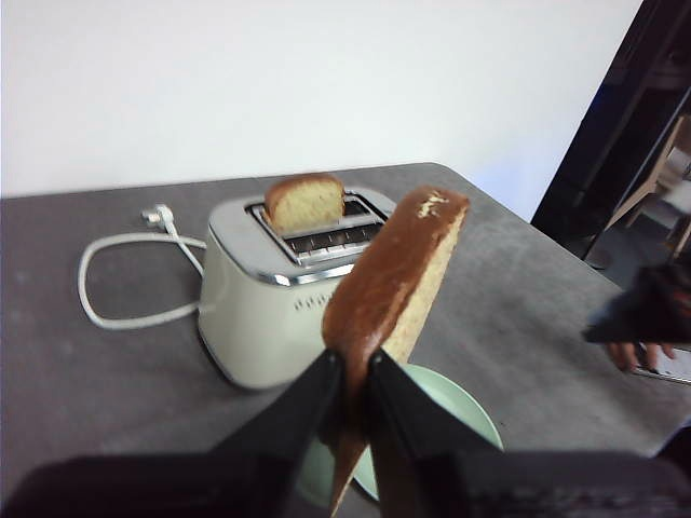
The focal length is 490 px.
Input: How wide is the bread at 303,202 from the gripper's point of view, in metres?
Output: 0.060
